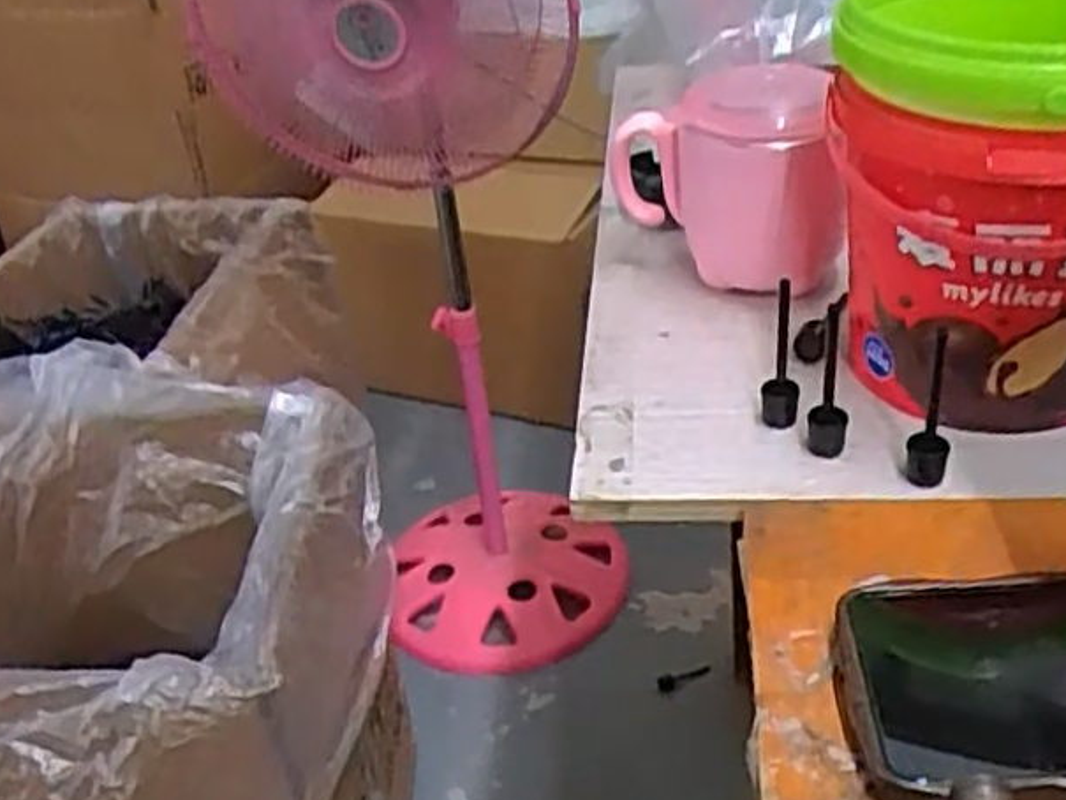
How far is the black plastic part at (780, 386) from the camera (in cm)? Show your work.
Endpoints: (781, 279), (781, 430)
True size ≈ 5.9 cm
Size in the image = 430 - 279 = 151 px
Focal length ≈ 1190 px
Distance = focal length × true size / size in the image = 1190 × 5.9 / 151 = 46.5 cm
